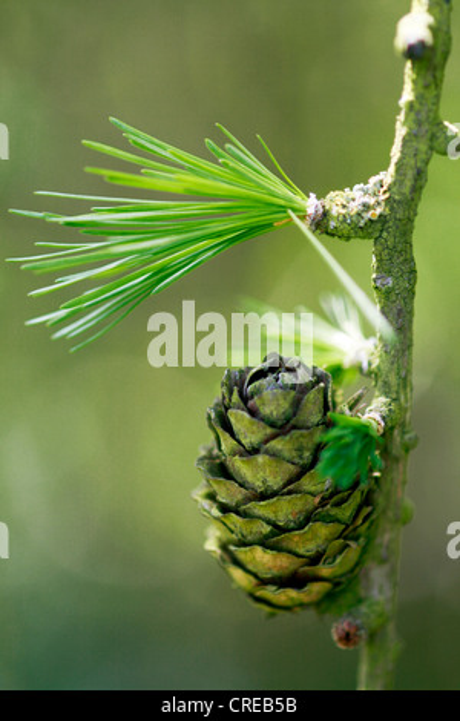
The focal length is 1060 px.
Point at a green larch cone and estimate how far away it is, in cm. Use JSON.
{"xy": [278, 490], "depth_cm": 12.5}
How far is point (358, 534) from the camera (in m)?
0.13
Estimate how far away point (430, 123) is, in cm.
12.2
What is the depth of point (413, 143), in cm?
12.3
